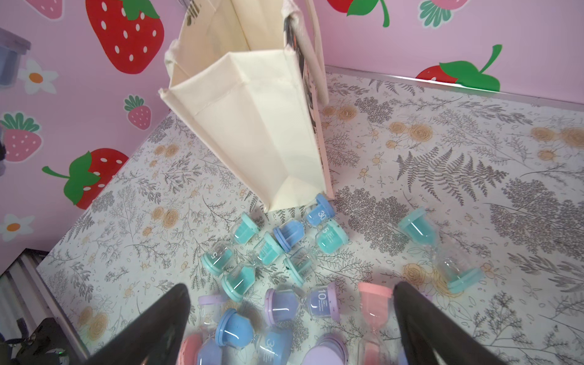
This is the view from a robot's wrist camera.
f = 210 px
Question: Tell which is farther away: point (529, 313) or point (343, 100). Format: JSON
Answer: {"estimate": "point (343, 100)"}

Question: Tell which is farther away: point (386, 217) or point (181, 289). Format: JSON
Answer: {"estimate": "point (386, 217)"}

Question: Tell which is farther away: point (215, 79) or point (408, 262). Format: JSON
Answer: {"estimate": "point (408, 262)"}

Question: distance camera point (458, 242)
Measure in cm. Format: JSON
Answer: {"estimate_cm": 30.8}

Question: I'd like to know the distance between point (343, 100) and point (181, 289). Measure in cm. Format: JSON
Answer: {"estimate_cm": 47.5}

Question: How much distance lies between point (529, 313) and point (215, 79), point to point? Measure in cm. Format: JSON
Answer: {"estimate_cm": 43.3}

